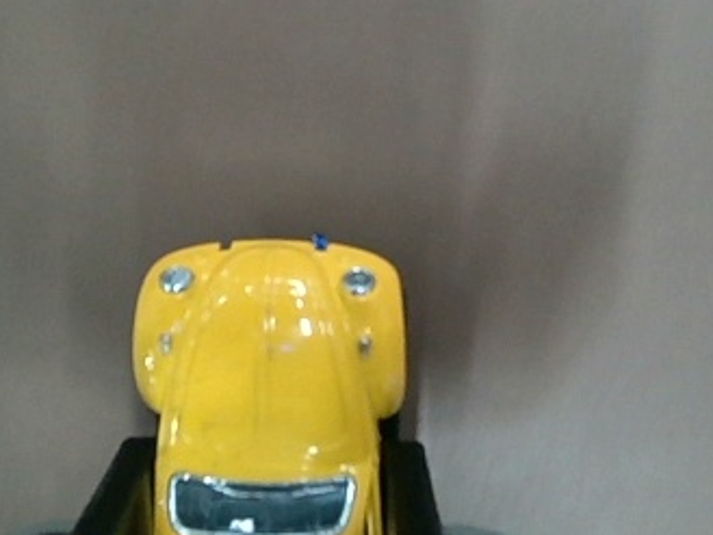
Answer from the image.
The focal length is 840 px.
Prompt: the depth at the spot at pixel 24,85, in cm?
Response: about 15.1 cm

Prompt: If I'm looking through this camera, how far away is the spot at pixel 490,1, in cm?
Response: about 14.0 cm

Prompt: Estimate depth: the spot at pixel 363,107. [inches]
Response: about 5.8 in

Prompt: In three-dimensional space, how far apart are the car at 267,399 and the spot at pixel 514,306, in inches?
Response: about 1.9 in

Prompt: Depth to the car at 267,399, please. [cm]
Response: about 13.5 cm

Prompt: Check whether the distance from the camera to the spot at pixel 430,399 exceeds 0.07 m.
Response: yes

